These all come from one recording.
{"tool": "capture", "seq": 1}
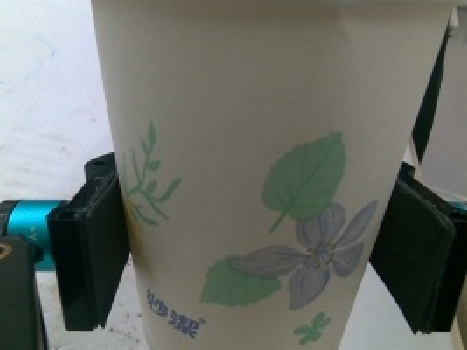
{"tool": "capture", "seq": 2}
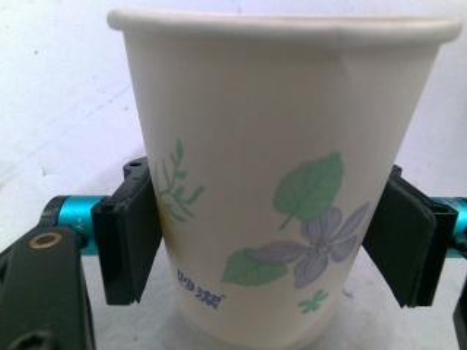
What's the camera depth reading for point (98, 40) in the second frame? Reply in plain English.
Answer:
The distance from the camera to point (98, 40) in the second frame comes out to 0.207 metres.
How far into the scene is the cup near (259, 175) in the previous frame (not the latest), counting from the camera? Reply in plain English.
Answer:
The cup near (259, 175) in the previous frame (not the latest) has a depth from the camera of 0.064 metres.
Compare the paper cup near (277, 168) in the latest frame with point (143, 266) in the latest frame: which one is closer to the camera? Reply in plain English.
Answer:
In the depth comparison of the paper cup near (277, 168) in the latest frame and point (143, 266) in the latest frame, the closer one is the paper cup near (277, 168) in the latest frame.
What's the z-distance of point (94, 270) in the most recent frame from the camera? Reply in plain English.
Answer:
In camera coordinates, point (94, 270) in the most recent frame has a depth of 0.100 metres.
